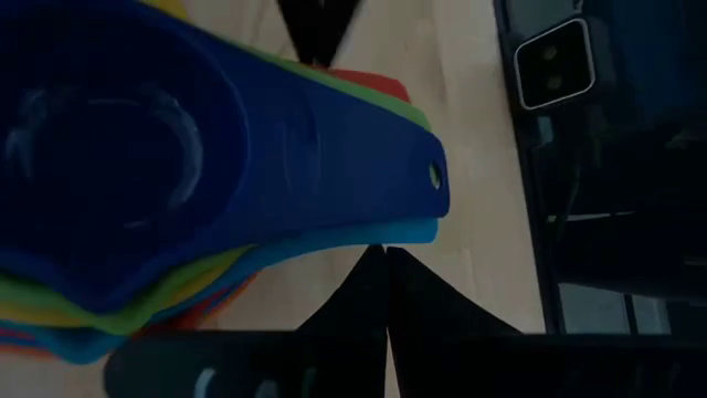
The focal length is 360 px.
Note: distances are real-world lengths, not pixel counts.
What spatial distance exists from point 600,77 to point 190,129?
0.712ft

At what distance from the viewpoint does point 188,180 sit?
7.5cm

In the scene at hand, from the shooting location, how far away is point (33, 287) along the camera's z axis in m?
0.063

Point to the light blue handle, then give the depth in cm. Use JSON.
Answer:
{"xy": [411, 231], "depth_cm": 12.1}

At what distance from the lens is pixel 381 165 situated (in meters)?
0.105

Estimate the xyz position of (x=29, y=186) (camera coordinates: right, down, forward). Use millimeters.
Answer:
(-60, -3, 64)

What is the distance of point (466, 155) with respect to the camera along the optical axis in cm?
21.7

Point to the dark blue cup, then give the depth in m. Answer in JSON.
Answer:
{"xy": [132, 144], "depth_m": 0.073}

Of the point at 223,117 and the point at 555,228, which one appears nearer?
the point at 223,117

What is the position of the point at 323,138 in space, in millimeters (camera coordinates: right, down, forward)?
(-8, -16, 92)

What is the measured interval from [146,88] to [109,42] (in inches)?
0.40

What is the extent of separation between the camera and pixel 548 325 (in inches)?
9.26

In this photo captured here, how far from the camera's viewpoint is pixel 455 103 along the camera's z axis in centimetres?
21.8

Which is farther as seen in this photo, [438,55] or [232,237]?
[438,55]

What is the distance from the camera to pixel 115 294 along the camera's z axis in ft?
0.214

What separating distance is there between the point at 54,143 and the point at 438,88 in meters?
0.189

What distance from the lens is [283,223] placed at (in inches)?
3.34

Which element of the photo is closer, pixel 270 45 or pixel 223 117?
pixel 223 117
